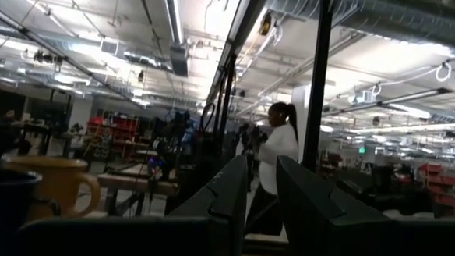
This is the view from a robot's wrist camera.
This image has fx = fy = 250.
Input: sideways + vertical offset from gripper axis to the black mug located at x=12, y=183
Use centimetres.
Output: left 25.5 cm, then down 9.5 cm
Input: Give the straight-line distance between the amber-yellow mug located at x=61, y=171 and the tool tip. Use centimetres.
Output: 38.5 cm
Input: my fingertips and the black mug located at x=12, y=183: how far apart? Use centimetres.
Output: 30.2 cm
